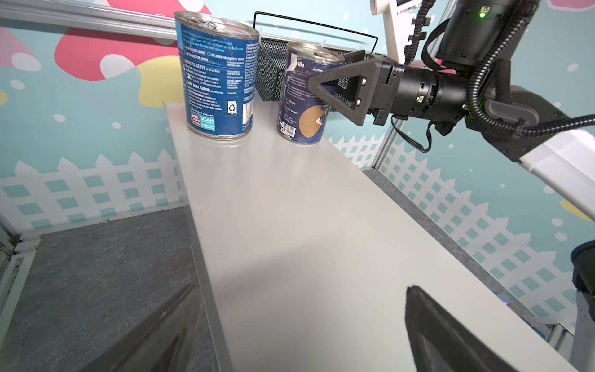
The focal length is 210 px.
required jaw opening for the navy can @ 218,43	77 mm
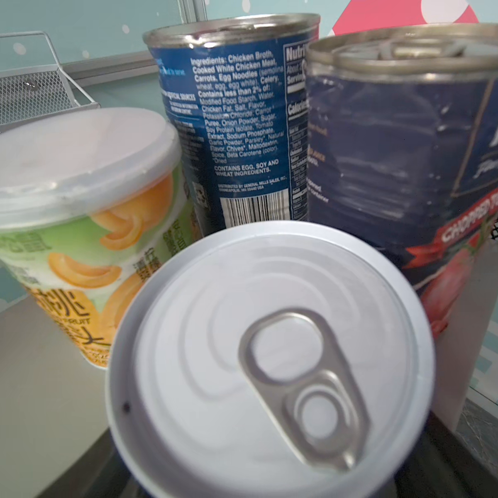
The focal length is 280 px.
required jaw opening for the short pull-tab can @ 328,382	18 mm
